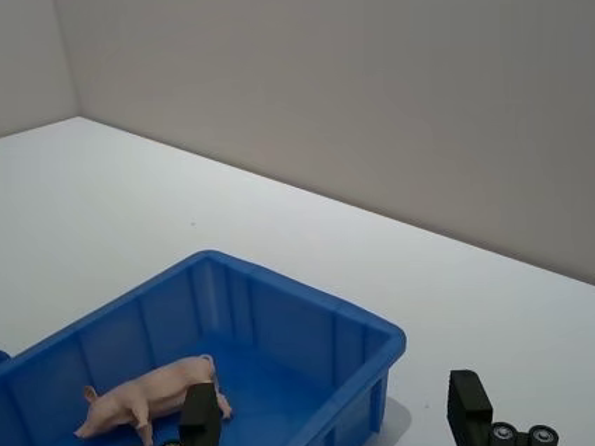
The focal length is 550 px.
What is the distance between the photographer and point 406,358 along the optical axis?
0.412m

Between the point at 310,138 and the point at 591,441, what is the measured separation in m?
0.427

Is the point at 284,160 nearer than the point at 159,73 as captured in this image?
Yes

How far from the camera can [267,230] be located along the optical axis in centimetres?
59.2

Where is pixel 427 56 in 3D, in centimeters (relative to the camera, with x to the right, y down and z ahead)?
(12.2, -15.5, 52.0)

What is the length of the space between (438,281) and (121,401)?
290 mm

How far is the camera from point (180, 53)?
0.738 meters

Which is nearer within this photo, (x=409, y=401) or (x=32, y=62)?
(x=409, y=401)

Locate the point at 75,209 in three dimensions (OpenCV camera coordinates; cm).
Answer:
(-26.0, -1.5, 65.7)

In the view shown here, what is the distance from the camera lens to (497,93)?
0.489m

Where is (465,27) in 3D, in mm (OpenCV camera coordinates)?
(147, -171, 487)

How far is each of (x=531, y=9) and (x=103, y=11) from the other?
61.0 centimetres

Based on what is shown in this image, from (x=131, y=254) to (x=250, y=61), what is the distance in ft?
0.881

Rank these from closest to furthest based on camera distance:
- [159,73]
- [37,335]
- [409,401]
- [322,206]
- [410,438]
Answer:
[410,438], [409,401], [37,335], [322,206], [159,73]

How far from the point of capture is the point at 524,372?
1.288 feet

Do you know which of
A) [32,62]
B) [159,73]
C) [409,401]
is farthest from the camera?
[32,62]

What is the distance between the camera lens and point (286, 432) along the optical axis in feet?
1.154

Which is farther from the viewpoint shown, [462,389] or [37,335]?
[37,335]

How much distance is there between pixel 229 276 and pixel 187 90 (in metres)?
0.426

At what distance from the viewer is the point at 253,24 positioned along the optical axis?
63.8 cm

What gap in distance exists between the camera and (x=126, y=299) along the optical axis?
0.371 m

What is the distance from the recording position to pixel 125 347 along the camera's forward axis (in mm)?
375

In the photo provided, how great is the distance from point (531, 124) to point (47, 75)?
74.3 cm
